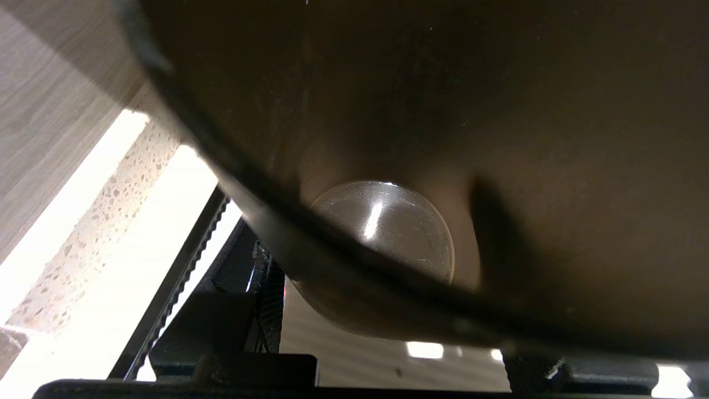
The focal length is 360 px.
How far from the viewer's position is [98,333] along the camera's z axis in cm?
20.6

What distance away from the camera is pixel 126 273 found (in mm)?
224

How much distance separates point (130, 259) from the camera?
22.9cm

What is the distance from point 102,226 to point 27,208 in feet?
0.11

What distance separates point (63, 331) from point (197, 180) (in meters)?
0.12

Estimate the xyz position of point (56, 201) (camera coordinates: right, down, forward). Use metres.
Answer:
(-0.168, -0.002, 0.202)

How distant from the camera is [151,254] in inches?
9.05

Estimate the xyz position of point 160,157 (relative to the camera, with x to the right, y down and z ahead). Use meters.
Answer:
(-0.136, -0.034, 0.253)

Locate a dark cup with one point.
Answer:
[388, 233]

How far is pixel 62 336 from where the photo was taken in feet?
0.66

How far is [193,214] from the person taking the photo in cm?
24.4

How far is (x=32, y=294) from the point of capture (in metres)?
0.18

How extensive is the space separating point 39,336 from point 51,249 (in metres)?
0.05

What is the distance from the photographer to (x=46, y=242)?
0.624 ft
